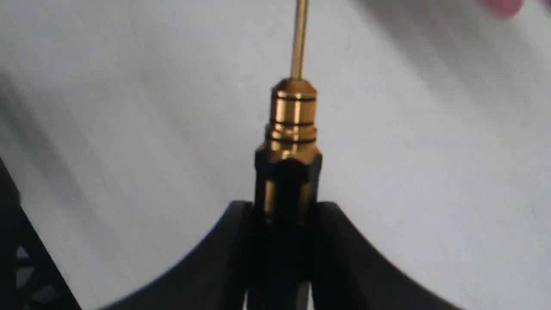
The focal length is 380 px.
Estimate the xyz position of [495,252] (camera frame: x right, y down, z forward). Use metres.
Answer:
(0.160, 0.078, 0.282)

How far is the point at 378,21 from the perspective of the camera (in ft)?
0.976

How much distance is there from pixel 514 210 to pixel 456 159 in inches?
2.16

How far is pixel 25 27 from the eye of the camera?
0.333 m

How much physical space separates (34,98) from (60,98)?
2.4 cm

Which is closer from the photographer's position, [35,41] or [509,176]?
[509,176]

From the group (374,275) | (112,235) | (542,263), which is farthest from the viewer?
(112,235)

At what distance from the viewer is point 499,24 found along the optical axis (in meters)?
0.287

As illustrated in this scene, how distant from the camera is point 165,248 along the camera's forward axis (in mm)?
310

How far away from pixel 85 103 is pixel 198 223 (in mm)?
139

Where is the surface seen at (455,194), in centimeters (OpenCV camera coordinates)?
(13.3, 3.6, 28.6)

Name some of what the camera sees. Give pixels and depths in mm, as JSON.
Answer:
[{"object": "gold collar", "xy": [292, 116], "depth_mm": 99}]

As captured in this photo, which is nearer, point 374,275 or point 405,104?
point 374,275

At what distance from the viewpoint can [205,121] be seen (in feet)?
1.020

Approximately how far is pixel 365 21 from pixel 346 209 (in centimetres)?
14.5

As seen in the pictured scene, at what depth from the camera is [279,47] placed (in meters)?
0.305

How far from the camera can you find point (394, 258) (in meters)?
0.289

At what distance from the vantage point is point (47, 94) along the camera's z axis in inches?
12.91
